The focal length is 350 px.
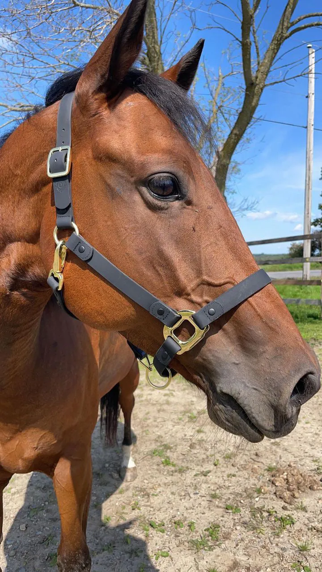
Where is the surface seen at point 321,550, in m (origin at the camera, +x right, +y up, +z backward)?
(1.11, -1.83, -2.44)

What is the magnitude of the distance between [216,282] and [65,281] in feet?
1.82

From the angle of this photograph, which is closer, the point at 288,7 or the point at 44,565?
the point at 44,565

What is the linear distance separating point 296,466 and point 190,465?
3.35 ft

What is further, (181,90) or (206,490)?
(206,490)

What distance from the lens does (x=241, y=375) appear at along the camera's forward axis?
1.13 meters

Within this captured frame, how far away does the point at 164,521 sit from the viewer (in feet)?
9.49

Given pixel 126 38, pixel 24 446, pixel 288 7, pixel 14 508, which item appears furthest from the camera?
pixel 288 7

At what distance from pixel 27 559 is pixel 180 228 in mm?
2835

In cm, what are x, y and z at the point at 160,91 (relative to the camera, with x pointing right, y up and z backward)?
(0, 73, -133)

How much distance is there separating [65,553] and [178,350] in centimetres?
156

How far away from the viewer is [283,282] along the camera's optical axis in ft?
29.5

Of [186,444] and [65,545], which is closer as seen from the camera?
[65,545]

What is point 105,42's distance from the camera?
1.22m

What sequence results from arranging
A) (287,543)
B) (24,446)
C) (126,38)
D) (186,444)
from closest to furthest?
(126,38) < (24,446) < (287,543) < (186,444)

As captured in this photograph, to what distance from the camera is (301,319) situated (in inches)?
332

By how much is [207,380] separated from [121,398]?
2949 millimetres

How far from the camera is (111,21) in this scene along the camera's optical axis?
7051mm

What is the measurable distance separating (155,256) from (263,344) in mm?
451

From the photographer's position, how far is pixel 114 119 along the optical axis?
1262 mm

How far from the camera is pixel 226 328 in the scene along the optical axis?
3.86ft

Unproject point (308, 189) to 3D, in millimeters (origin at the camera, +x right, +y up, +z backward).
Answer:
(5675, 3692, -13562)

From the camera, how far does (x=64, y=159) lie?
1.26 metres
